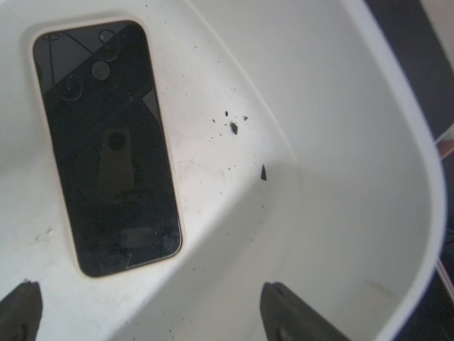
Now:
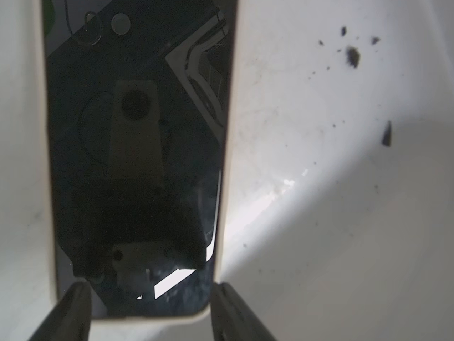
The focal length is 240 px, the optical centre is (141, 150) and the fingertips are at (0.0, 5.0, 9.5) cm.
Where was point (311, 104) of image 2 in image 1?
[213, 156]
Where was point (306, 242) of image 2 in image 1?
[223, 246]
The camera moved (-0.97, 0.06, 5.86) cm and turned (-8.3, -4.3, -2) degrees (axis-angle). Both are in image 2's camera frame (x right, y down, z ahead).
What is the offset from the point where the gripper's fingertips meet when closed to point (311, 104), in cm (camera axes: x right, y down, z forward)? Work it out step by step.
In image 1: (213, 156)
Lens distortion: small
Without the rotation = (213, 156) rotated by (8.3, 4.3, 2) degrees = (234, 124)
Shift in x = 234 − 311 = -77 px
Pixels from centre = 234 − 141 = 93 px
Depth = (focal length × move right − pixels from centre × move ahead) / shift = (240 × (-0.97) − 93 × 5.86) / (-77) = (-232.8 − 544.98) / (-77) = -777.78 / (-77) = 10.1 cm
Right of the camera = (x − centre x) × depth / focal length = (311 − 141) × 10.1 / 240 = 7.2 cm
Down from the camera = (y − centre y) × depth / focal length = (104 − 150) × 10.1 / 240 = -1.9 cm
From the fingertips = (right, down, depth) − fingertips = (7.2, -1.9, 10.1) − (0.0, 5.0, 9.5) = (7.2, -6.9, 0.6) cm
Between the fingers? no
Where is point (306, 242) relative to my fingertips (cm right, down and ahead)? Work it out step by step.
In image 1: (223, 246)
Lens distortion: small
Without the rotation = (223, 246) rotated by (8.3, 4.3, 2) degrees = (237, 213)
Shift in x = 237 − 306 = -69 px
Pixels from centre = 237 − 141 = 96 px
Depth = (focal length × move right − pixels from centre × move ahead) / shift = (240 × (-0.97) − 96 × 5.86) / (-69) = (-232.8 − 562.56) / (-69) = -795.36 / (-69) = 11.5 cm
Right of the camera ≈ 7.9 cm
Down from the camera ≈ 4.1 cm
From the fingertips = (right, down, depth) − fingertips = (7.9, 4.1, 11.5) − (0.0, 5.0, 9.5) = (7.9, -0.9, 2.0) cm
Between the fingers? no
